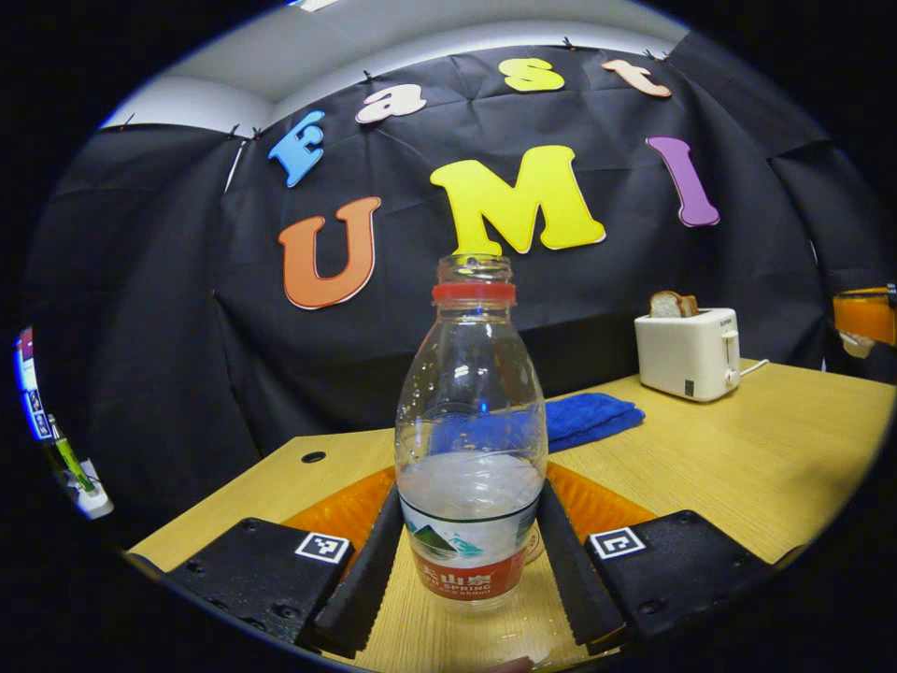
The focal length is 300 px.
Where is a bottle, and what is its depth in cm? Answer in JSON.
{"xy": [472, 445], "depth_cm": 9.3}
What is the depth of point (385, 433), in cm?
58.0
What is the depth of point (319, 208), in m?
0.630
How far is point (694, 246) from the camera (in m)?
0.538
